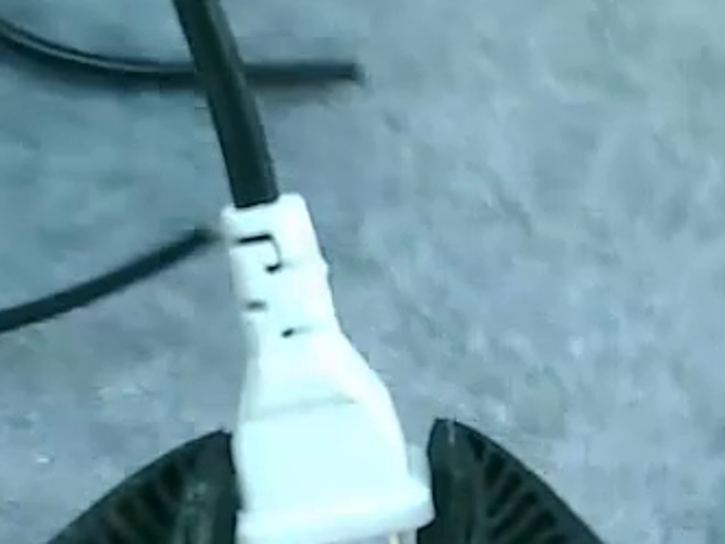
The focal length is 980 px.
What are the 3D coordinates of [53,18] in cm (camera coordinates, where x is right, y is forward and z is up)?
(-4.9, 15.7, 4.0)

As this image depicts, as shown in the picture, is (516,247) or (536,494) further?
(516,247)

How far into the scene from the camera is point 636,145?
0.550 feet

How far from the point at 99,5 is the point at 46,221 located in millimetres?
36

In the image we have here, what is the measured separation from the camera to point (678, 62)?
0.167 m

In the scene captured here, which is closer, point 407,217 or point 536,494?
point 536,494

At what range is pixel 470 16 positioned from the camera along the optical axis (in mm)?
164

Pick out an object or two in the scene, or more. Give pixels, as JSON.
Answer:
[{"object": "white two-prong plug", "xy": [313, 427]}]

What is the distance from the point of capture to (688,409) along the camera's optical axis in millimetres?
171

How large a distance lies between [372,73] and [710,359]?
0.076m

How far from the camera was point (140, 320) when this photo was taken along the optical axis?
0.529ft

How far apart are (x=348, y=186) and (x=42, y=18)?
0.055m

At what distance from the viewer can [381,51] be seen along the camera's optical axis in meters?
0.163

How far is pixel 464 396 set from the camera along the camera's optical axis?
6.59 inches

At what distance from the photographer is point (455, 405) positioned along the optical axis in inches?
6.58

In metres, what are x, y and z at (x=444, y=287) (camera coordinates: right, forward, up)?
(0.014, 0.166, -0.003)
